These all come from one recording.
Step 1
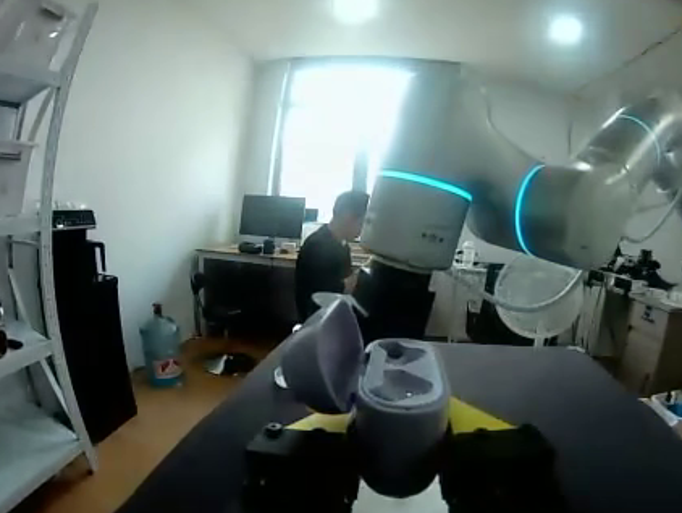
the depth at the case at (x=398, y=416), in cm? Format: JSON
{"result_cm": 8}
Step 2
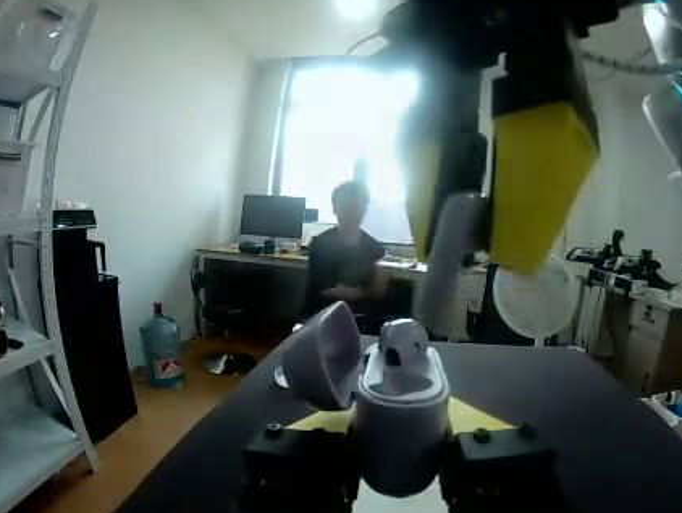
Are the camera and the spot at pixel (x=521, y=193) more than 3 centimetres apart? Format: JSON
{"result": true}
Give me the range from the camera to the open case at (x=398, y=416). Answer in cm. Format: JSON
{"result_cm": 8}
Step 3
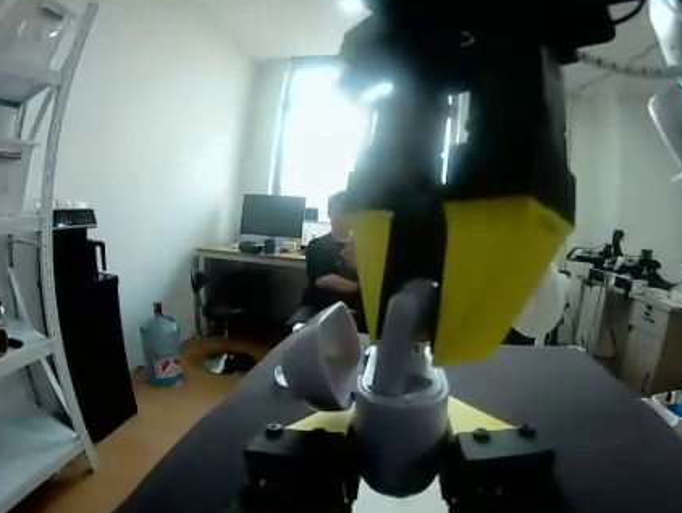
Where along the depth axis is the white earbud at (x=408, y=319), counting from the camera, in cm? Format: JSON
{"result_cm": 8}
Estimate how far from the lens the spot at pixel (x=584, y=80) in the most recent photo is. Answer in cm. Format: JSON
{"result_cm": 221}
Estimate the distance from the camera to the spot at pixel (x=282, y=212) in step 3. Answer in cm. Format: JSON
{"result_cm": 278}
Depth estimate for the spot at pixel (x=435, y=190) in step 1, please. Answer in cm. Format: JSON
{"result_cm": 28}
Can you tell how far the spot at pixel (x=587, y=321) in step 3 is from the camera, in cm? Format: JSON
{"result_cm": 204}
